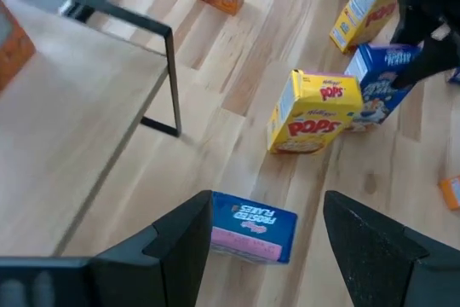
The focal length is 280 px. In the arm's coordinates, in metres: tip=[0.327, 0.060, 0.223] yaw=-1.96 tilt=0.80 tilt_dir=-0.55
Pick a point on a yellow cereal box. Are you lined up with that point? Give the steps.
Yellow cereal box: pixel (319, 103)
Where the gripper would land if lowered straight down: (238, 241)
Gap right in the picture ≈ 0.080 m
Gap up in the picture ≈ 0.133 m
Picture right, in the arm's axes = (cos(yaw), sin(yaw)) = (cos(-1.96), sin(-1.96)) = (-0.379, -0.925)
Picture up, in the arm's axes = (-sin(yaw), cos(yaw)) = (0.925, -0.379)
Move = gap right × picture right + gap up × picture up = 0.080 × (-0.379, -0.925) + 0.133 × (0.925, -0.379) = (0.093, -0.124) m
Target = tip + move = (0.327, 0.060) + (0.093, -0.124) = (0.420, -0.064) m
Length of the move = √(0.093² + (-0.124)²) = 0.155 m
Lined up (within 0.02 m)? 0.155 ≥ 0.02, so no
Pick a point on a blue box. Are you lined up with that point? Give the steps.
Blue box: pixel (254, 226)
Where the gripper would land if lowered straight down: (238, 241)
Gap right in the picture ≈ 0.011 m
Gap up in the picture ≈ 0.012 m
Picture right, in the arm's axes = (cos(yaw), sin(yaw)) = (cos(-1.96), sin(-1.96)) = (-0.379, -0.925)
Picture up, in the arm's axes = (-sin(yaw), cos(yaw)) = (0.925, -0.379)
Move = gap right × picture right + gap up × picture up = 0.011 × (-0.379, -0.925) + 0.012 × (0.925, -0.379) = (0.007, -0.015) m
Target = tip + move = (0.327, 0.060) + (0.007, -0.015) = (0.334, 0.045) m
Length of the move = √(0.007² + (-0.015)²) = 0.017 m
Lined up (within 0.02 m)? 0.017 < 0.02, so yes
